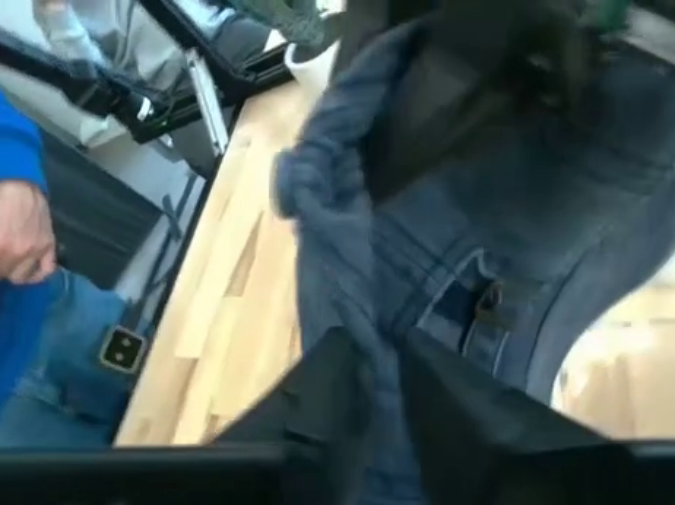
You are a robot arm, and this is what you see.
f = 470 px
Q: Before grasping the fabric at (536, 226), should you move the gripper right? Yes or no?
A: yes
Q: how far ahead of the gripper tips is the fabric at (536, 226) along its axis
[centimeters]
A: 3 cm
